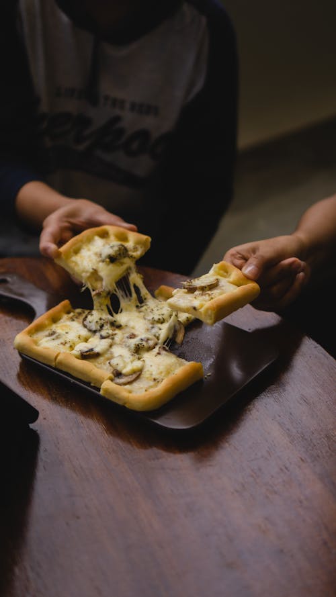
Query: Let me check the distance from the pizza seen at (121, 322) to the mushroom slice seen at (201, 284).
Result: 10.1 cm
Query: Estimate, in the real 3D scene, the distance from the surface at (107, 403) to the surface at (281, 409).
Result: 17.5 cm
Query: What's the depth to the mushroom slice seen at (201, 284)?
Result: 95.7 cm
